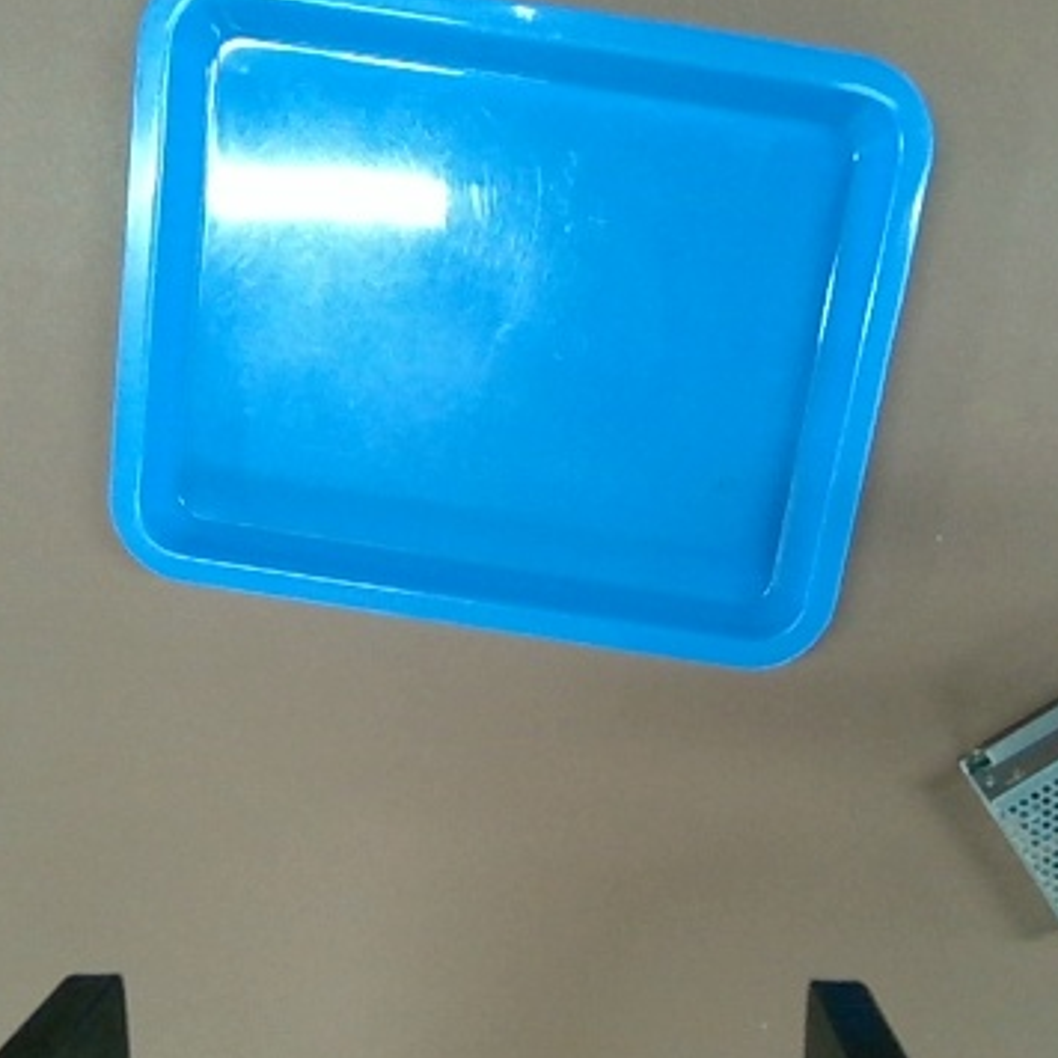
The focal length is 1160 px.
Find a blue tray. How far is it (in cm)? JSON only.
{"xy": [512, 313], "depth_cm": 52.2}
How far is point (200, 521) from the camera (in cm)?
54.3
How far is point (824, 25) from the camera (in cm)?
49.0
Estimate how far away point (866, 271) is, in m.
0.494
